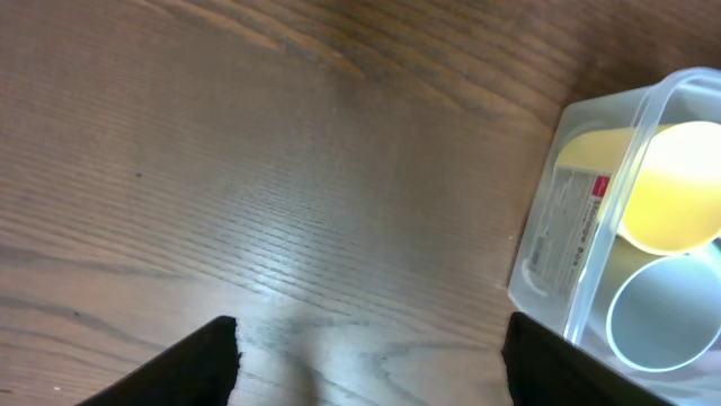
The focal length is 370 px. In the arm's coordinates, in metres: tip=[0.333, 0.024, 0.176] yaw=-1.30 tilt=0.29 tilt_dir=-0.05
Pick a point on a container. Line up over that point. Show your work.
Container: at (602, 173)
Going straight down, the gripper lands at: (339, 202)
Error right in the picture ≈ 0.148 m
Error up in the picture ≈ 0.032 m
Picture right, in the arm's axes = (cos(yaw), sin(yaw)) = (cos(-1.30), sin(-1.30)) = (0.267, -0.964)
Picture up, in the arm's axes = (-sin(yaw), cos(yaw)) = (0.964, 0.267)
Move = error right · picture right + error up · picture up = 0.148 · (0.267, -0.964) + 0.032 · (0.964, 0.267) = (0.070, -0.134) m
Goal = tip + move = (0.333, 0.024) + (0.070, -0.134) = (0.403, -0.110) m
Length of the move = √(0.070² + (-0.134)²) = 0.151 m
Lined up before moving (within 0.02 m)? 0.151 ≥ 0.02, so no
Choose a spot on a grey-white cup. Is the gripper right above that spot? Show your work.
Grey-white cup: at (655, 319)
Going straight down, the gripper lands at: (339, 202)
Error right in the picture ≈ 0.215 m
Error up in the picture ≈ -0.071 m
Picture right, in the arm's axes = (cos(yaw), sin(yaw)) = (cos(-1.30), sin(-1.30)) = (0.267, -0.964)
Picture up, in the arm's axes = (-sin(yaw), cos(yaw)) = (0.964, 0.267)
Move = error right · picture right + error up · picture up = 0.215 · (0.267, -0.964) + (-0.071) · (0.964, 0.267) = (-0.011, -0.226) m
Goal = tip + move = (0.333, 0.024) + (-0.011, -0.226) = (0.322, -0.202) m
Length of the move = √((-0.011)² + (-0.226)²) = 0.226 m
Lined up (within 0.02 m)? 0.226 ≥ 0.02, so no
